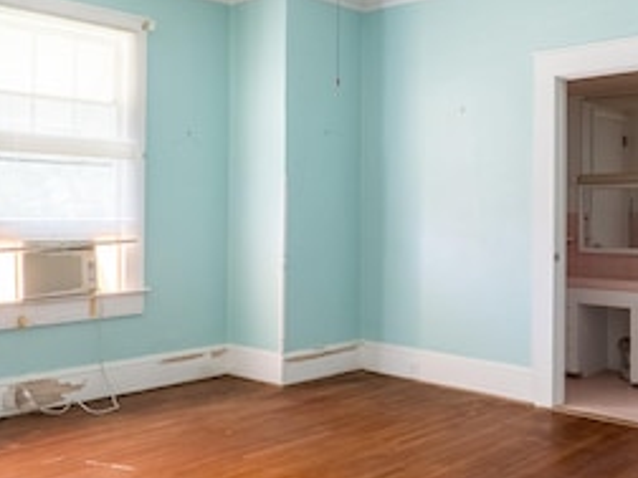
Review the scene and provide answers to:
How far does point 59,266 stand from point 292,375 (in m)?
1.78

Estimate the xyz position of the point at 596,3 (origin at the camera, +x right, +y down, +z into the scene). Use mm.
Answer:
(1776, -1504, 4482)

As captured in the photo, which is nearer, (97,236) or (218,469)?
(218,469)

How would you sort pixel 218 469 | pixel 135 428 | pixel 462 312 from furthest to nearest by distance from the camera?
pixel 462 312 > pixel 135 428 > pixel 218 469

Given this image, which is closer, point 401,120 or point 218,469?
point 218,469

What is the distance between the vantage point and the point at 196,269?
569cm

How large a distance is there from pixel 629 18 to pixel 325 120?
7.62ft

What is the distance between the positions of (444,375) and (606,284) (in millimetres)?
1397

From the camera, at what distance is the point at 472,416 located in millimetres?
4608

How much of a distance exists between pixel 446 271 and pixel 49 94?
2977 mm

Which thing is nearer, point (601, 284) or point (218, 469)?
point (218, 469)

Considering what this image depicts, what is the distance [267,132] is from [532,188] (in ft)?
6.60

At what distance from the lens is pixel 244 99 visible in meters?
5.74

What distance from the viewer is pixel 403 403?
4.93m

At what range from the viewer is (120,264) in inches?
209

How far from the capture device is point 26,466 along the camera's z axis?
3.87m

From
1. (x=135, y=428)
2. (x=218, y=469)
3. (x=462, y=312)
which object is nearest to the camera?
(x=218, y=469)

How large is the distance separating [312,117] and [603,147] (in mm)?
2460

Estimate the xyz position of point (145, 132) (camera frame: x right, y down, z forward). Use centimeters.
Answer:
(-121, -77, 533)

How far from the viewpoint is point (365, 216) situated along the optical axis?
5.94 meters

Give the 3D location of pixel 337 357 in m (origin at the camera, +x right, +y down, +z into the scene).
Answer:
(0.17, 0.92, 5.79)

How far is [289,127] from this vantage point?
17.8 ft

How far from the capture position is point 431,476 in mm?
3570
